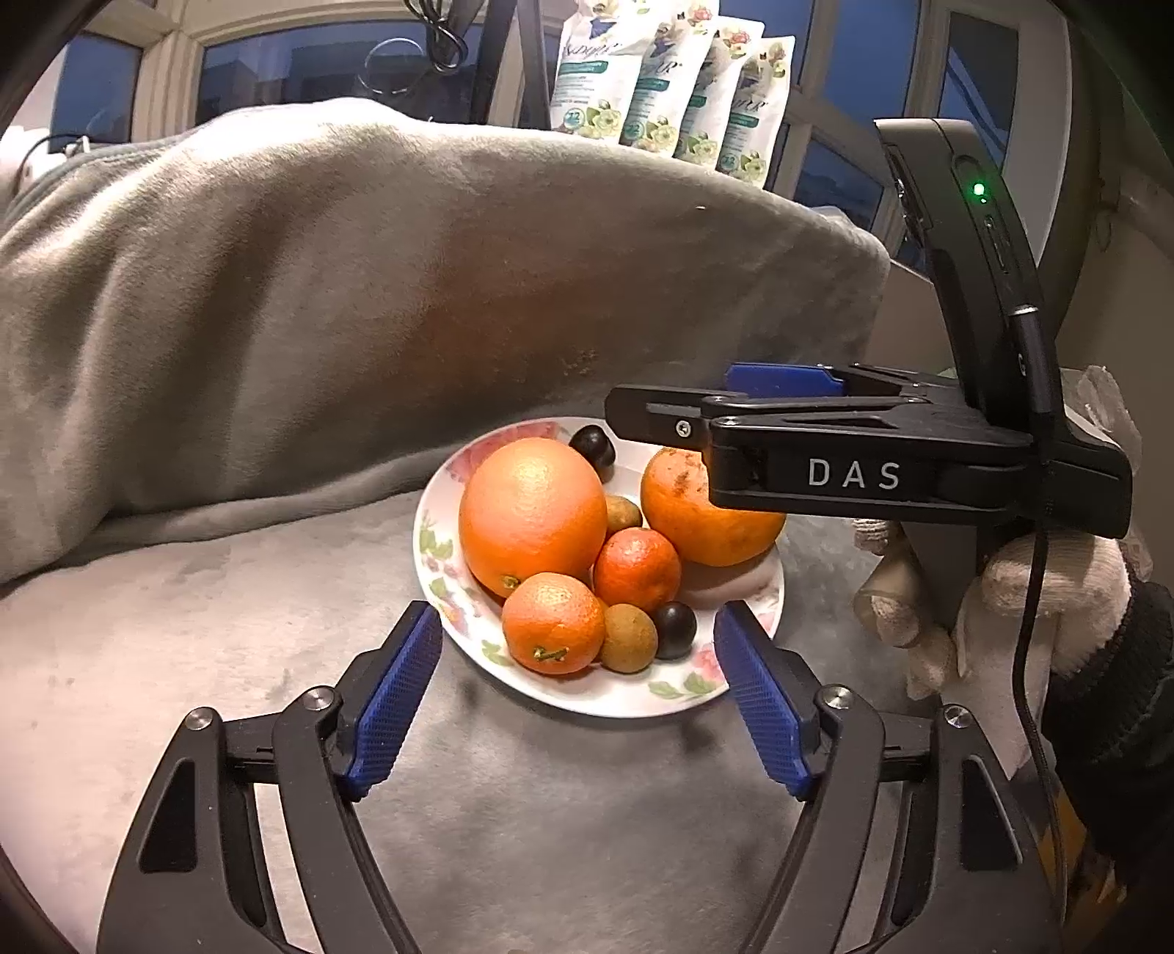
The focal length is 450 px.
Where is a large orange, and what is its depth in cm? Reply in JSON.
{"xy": [532, 514], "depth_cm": 17.0}
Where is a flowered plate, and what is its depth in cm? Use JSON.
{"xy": [666, 687], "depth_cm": 16.0}
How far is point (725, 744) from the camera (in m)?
0.163
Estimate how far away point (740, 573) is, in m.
0.214
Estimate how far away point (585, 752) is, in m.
0.156
